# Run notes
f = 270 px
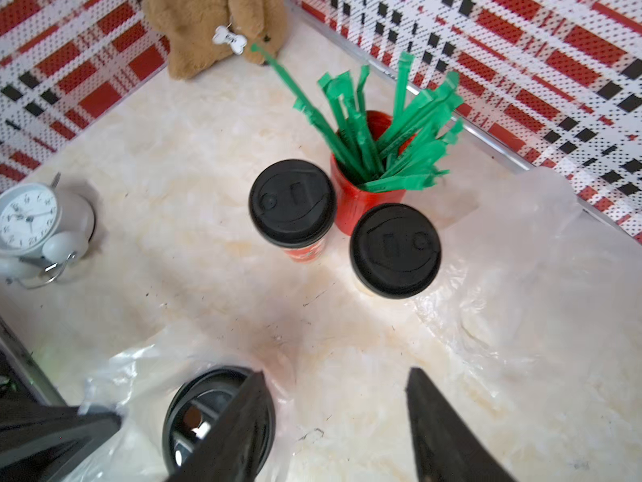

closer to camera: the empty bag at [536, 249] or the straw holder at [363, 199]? the straw holder
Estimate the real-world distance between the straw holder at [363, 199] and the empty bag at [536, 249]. ~33.4 cm
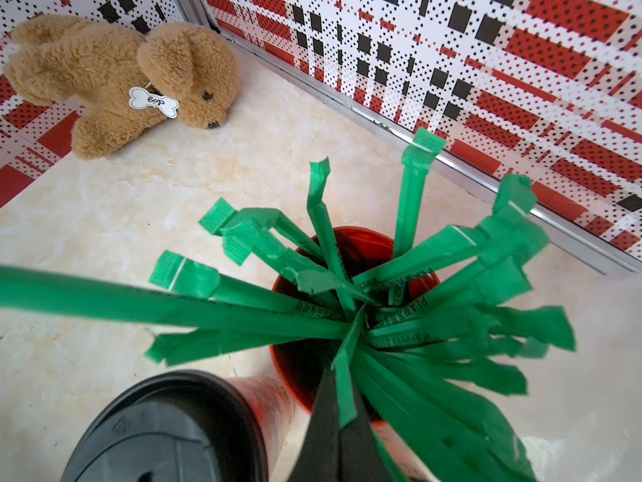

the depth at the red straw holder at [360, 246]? ~18.2 cm
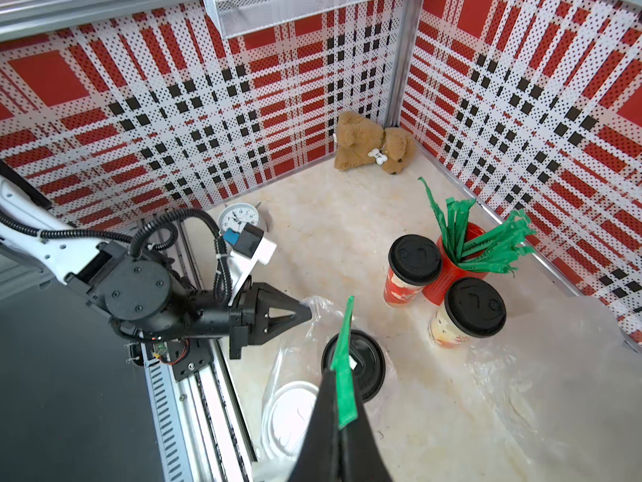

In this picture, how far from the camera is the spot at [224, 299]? ~33.3 cm
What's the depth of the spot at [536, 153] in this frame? ~57.1 cm
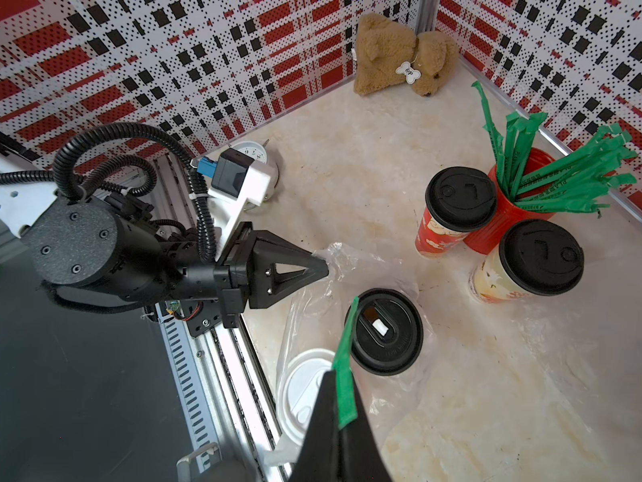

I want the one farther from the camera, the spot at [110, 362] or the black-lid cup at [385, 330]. the spot at [110, 362]
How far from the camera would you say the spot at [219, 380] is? ~47.1 cm
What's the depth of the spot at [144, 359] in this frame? ~49.8 cm
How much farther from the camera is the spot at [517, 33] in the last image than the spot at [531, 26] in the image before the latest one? 7.3 cm
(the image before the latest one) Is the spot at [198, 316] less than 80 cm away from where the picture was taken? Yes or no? yes
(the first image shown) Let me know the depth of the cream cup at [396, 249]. ~24.9 cm
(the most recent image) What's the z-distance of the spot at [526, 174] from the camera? ~41.5 cm
